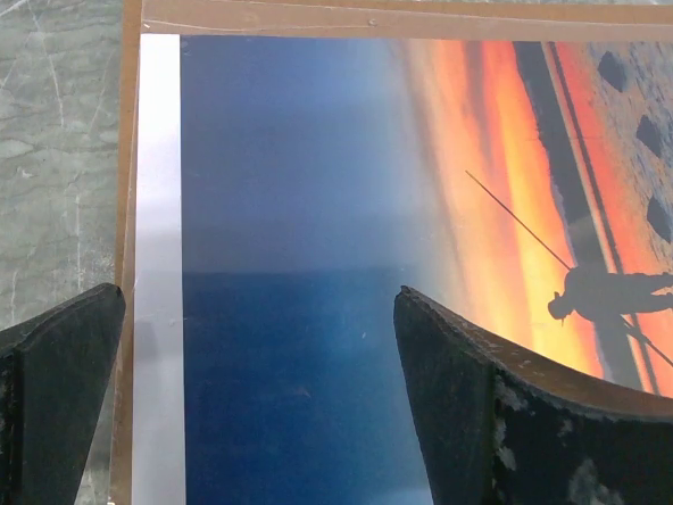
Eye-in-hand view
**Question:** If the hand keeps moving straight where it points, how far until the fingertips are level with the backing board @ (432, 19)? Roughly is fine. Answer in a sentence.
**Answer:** Depth-wise, along the approach, the backing board @ (432, 19) lies in front of the fingers by 14 cm.

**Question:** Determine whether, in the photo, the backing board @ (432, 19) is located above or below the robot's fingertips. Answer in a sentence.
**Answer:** The backing board @ (432, 19) appears above the robot's fingertips in the photo.

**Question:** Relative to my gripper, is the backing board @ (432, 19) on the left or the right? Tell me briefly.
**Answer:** Measured against the claw, the backing board @ (432, 19) lies right.

